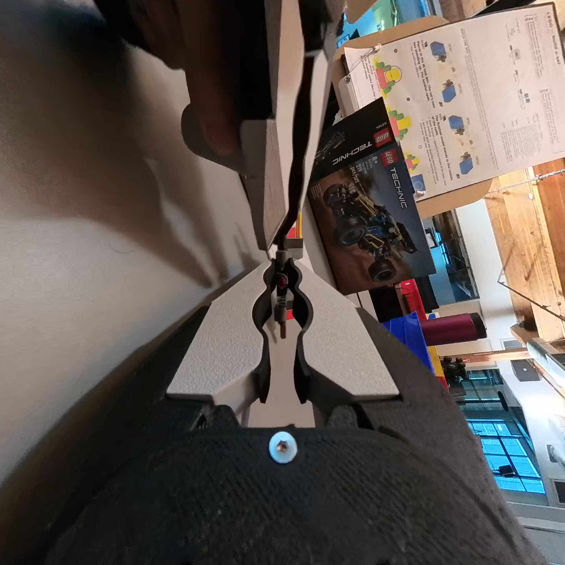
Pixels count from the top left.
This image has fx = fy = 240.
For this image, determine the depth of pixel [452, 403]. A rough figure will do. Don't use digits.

Six centimetres.

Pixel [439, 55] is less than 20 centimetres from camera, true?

No.

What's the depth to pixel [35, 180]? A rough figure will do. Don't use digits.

Nine centimetres.

